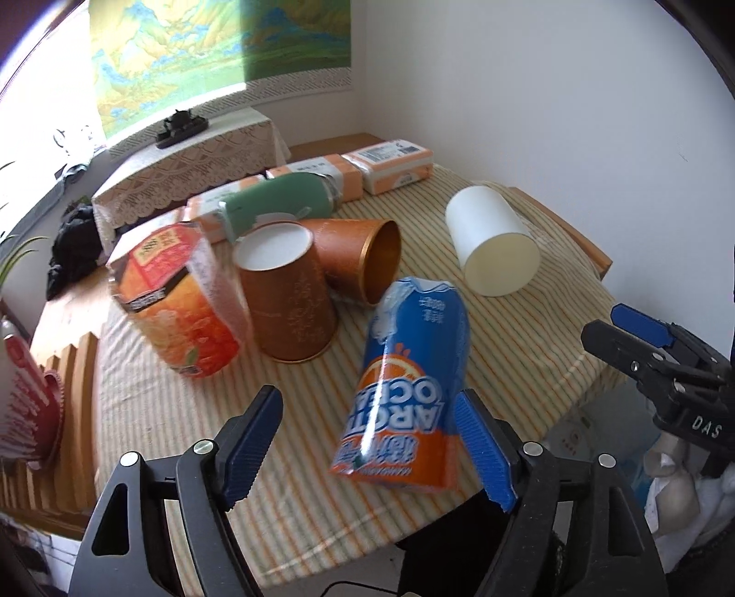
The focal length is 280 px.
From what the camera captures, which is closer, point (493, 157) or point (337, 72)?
point (493, 157)

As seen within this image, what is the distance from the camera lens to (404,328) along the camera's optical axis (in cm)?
14.8

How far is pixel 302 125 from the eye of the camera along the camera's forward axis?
1.392 m

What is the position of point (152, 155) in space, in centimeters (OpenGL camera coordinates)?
(-82.0, 59.4, -71.2)

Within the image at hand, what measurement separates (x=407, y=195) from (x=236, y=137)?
2.415 ft

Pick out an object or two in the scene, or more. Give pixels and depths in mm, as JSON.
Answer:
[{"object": "orange snack bag", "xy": [179, 299], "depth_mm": 139}, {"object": "green flask", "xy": [280, 202], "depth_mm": 243}]

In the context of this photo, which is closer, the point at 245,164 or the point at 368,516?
the point at 368,516

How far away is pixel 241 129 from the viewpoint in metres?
0.722

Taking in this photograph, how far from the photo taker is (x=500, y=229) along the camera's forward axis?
0.651 ft

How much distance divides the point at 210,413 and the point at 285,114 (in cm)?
169.0

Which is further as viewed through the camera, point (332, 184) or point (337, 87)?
point (337, 87)

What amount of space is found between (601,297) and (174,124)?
53.25 inches

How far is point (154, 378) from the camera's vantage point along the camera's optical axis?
0.190 meters

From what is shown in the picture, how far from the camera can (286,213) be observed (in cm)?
24.5

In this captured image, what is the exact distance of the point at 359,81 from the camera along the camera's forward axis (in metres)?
1.310

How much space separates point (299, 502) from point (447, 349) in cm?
12.9

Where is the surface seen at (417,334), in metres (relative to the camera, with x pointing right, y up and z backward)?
(0.026, -0.012, -0.144)

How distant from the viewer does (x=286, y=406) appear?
18.4 centimetres
